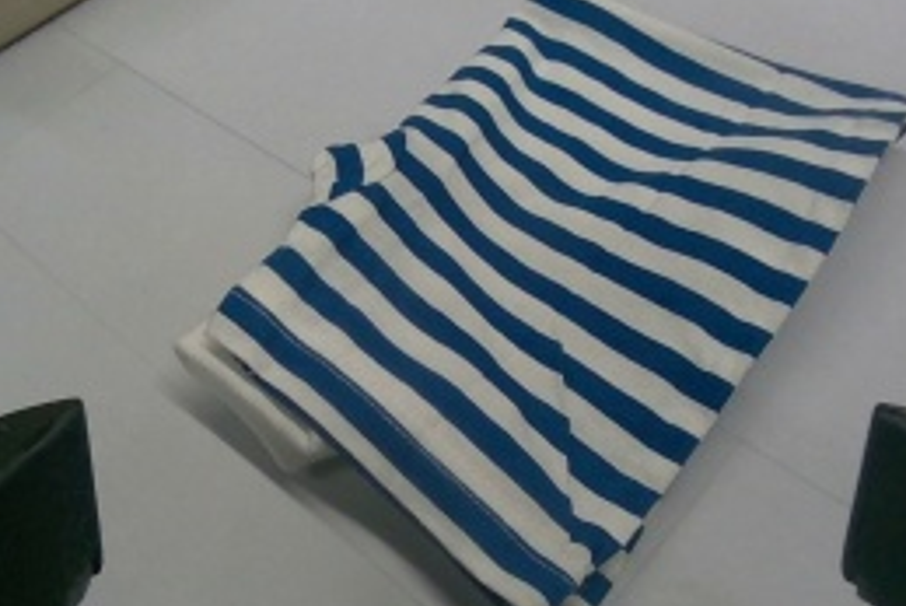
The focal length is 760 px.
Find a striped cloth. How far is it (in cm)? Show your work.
Position in the image: (568, 288)
Endpoints: (377, 140), (741, 376)
Apparent size = sqrt((741 - 377)**2 + (376 - 140)**2) = 434 px
True size ~ 13.3 cm
Depth = focal length * true size / apparent size = 760 * 13.3 / 434 = 23.3 cm
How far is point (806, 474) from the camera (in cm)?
20.4
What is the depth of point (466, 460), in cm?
19.2
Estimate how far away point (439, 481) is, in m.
0.190
